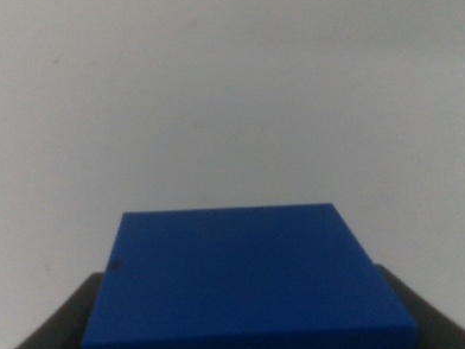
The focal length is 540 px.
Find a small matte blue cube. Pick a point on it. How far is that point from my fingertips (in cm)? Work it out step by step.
Where the fingertips would meet: at (243, 317), depth: about 11.9 cm
Small matte blue cube: at (247, 303), depth: about 10.3 cm
Ahead = object depth - fingertip depth = 10.3 - 11.9 = -1.6 cm
Right of the fingertips: about 0.0 cm
Down from the fingertips: about -0.7 cm
Total distance = sqrt(ahead^2 + right^2 + down^2) = sqrt((-1.6)^2 + 0.0^2 + (-0.7)^2) = 1.7 cm
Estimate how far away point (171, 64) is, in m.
0.20
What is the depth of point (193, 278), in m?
0.11
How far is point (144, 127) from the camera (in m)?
0.20
